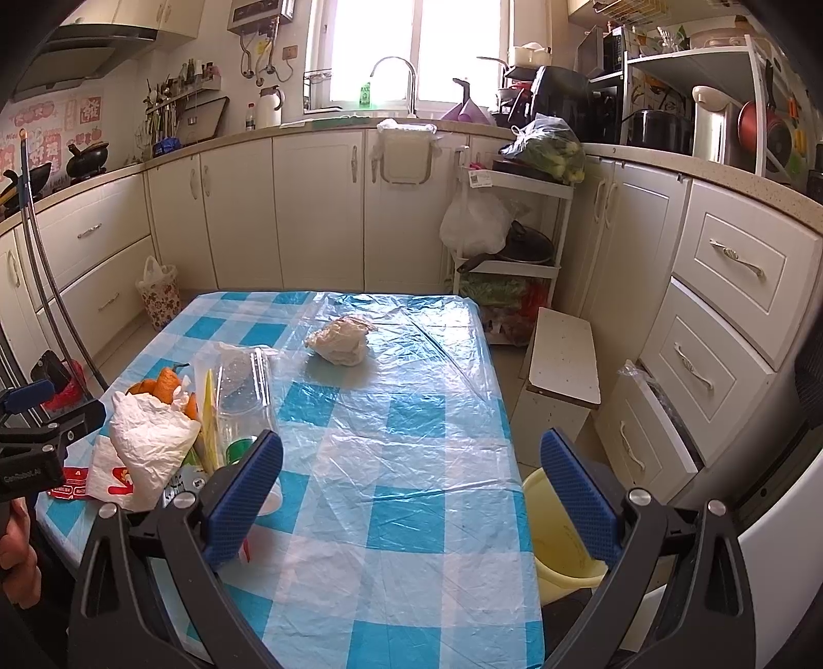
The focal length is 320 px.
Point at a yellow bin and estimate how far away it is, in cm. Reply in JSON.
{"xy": [558, 535], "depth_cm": 50.6}
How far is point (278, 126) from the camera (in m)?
0.90
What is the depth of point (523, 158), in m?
0.75
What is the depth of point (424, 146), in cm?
85.4
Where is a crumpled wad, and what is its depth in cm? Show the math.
Pixel: (340, 340)
Endpoints: (331, 363), (344, 317)
Size in pixels = √((344 − 331)² + (363 − 317)²) = 48 px
True size ≈ 5.6 cm
Distance = focal length × true size ÷ size in pixels = 320 × 5.6 ÷ 48 = 37.3 cm
